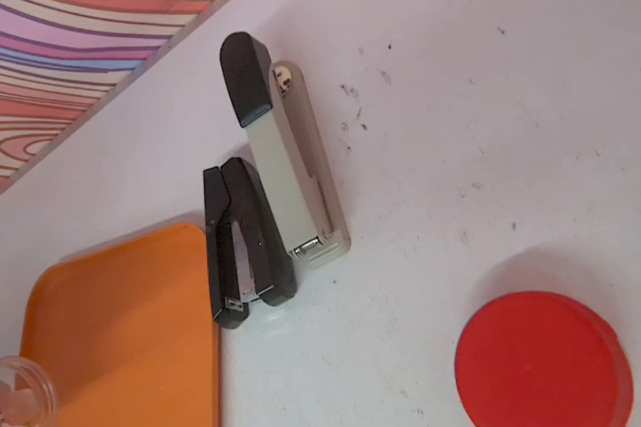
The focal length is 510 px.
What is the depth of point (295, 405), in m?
0.311
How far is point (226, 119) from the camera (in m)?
0.422
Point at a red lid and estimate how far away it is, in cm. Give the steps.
Position in the image: (545, 382)
Endpoints: (460, 394), (627, 362)
Size in pixels = sqrt((627 - 460)**2 + (394 - 362)**2) = 170 px
Real size ~ 7.0 cm
Distance from the camera = focal length * real size / size in pixels = 510 * 7.0 / 170 = 21.0 cm
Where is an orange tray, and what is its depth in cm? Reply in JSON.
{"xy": [121, 332], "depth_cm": 40.9}
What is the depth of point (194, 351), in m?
0.362
